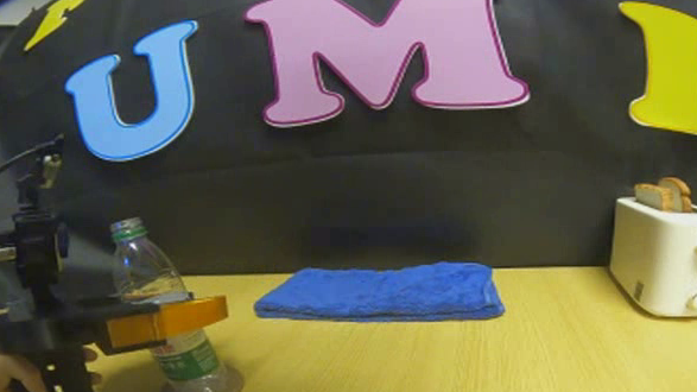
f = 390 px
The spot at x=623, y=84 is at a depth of 443 millimetres.
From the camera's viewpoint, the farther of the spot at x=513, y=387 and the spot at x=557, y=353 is the spot at x=557, y=353.
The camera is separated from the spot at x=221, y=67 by 578 millimetres.
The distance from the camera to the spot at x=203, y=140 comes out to 629 millimetres.
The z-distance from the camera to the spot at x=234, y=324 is 521 millimetres.
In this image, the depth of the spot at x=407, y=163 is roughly 579 millimetres.
